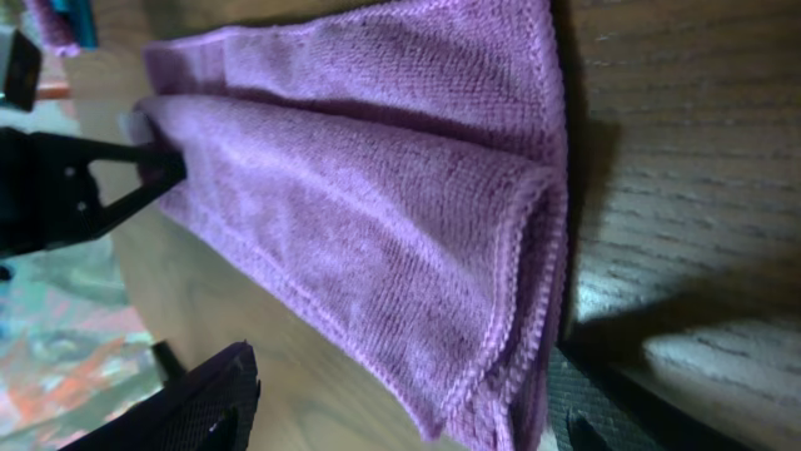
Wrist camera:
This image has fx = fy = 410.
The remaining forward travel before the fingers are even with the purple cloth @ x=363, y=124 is 0.054 m.
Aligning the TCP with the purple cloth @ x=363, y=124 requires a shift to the left.
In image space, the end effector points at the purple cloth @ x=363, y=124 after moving up.
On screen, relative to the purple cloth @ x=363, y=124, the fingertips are lower.
